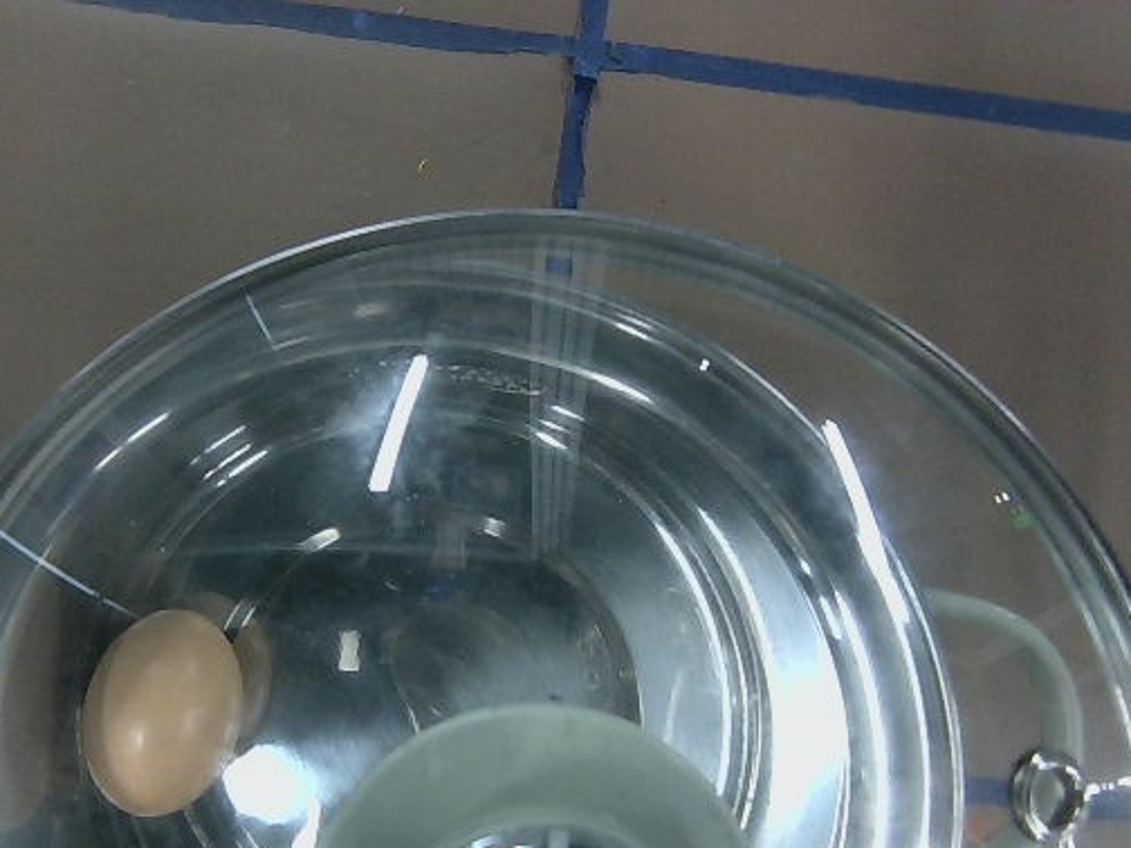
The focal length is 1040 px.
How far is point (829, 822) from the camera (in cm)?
25.2
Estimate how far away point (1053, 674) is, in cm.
21.9
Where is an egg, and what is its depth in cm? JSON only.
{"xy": [160, 730], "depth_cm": 28.2}
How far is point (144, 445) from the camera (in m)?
0.234
